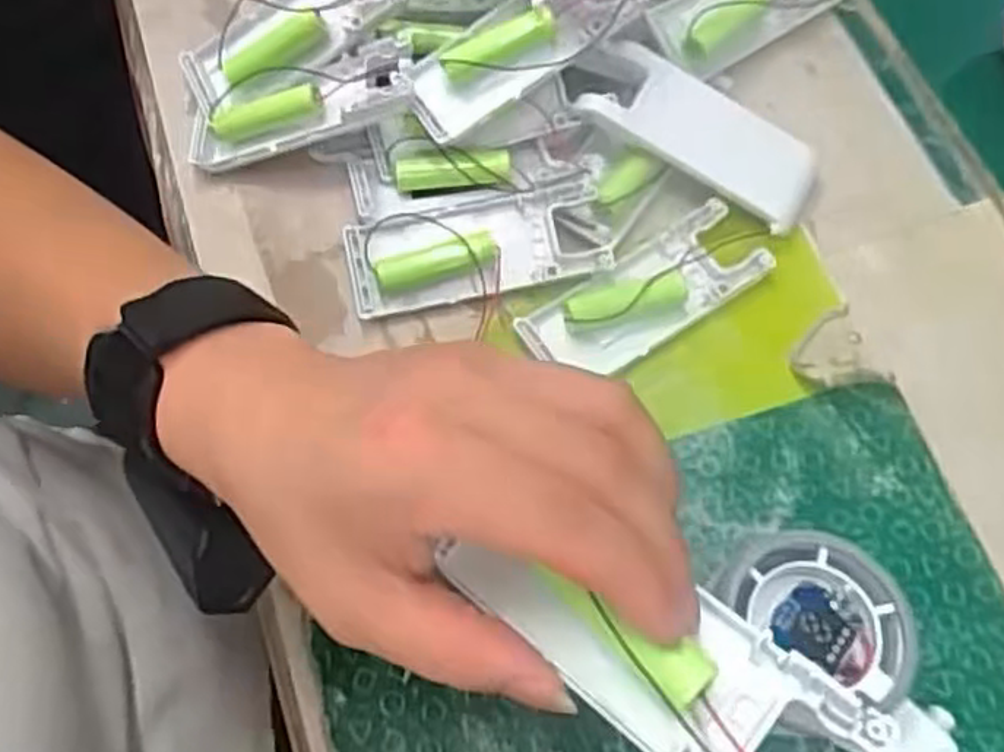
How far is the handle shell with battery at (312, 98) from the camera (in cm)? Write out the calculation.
Edge pixels: (189, 152), (411, 68)
True size ~ 10.1 cm
Size in pixels = sqrt((411 - 189)**2 + (152 - 68)**2) = 237 px
Focal length ~ 950 px
Distance = focal length * true size / size in pixels = 950 * 10.1 / 237 = 40.5 cm
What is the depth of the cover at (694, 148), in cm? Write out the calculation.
Edge pixels: (578, 60), (809, 199)
True size ~ 11.3 cm
Size in pixels = sqrt((809 - 578)**2 + (199 - 60)**2) = 270 px
Distance = focal length * true size / size in pixels = 950 * 11.3 / 270 = 39.8 cm
